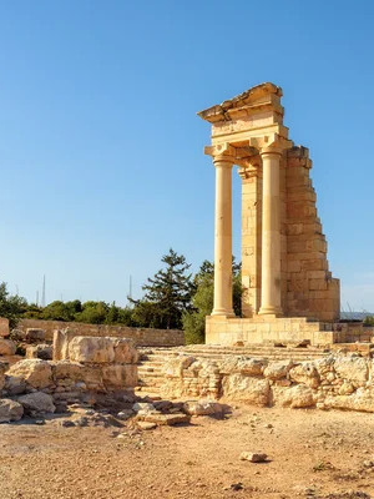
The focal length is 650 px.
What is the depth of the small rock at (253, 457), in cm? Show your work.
Edge pixels: (239, 456), (267, 458)
True size ≈ 29.7 cm
Apparent size = √((267 - 239)² + (458 - 456)²) = 28 px
Distance = focal length · true size / apparent size = 650 · 29.7 / 28 = 689.5 cm
